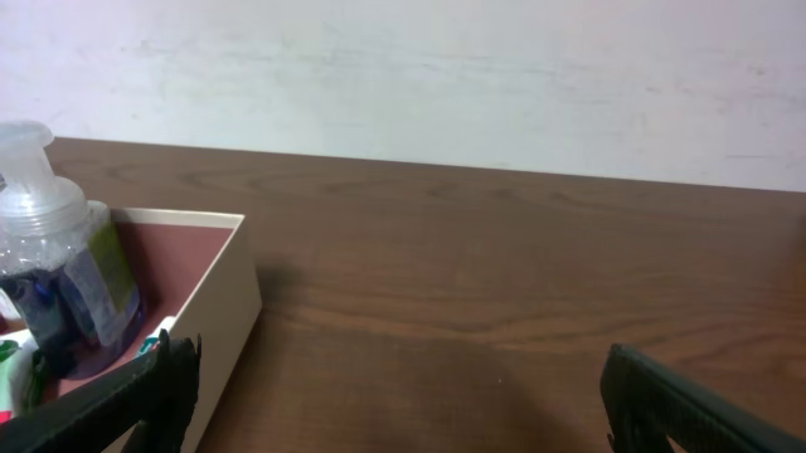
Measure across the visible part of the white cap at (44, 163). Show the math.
Real span ≈ 6.5 cm
Endpoints: (44, 125), (44, 234)
Apparent span = 234 − 125 = 109 px
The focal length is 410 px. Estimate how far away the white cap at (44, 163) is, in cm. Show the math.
Distance = focal length × real span ÷ apparent span = 410 × 6.5 ÷ 109 = 24.4 cm
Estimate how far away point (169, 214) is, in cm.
30.3
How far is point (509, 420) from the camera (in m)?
0.269
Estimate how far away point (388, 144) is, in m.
0.603
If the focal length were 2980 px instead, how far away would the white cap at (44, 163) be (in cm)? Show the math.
Distance = focal length × real span ÷ apparent span = 2980 × 6.5 ÷ 109 = 177.7 cm
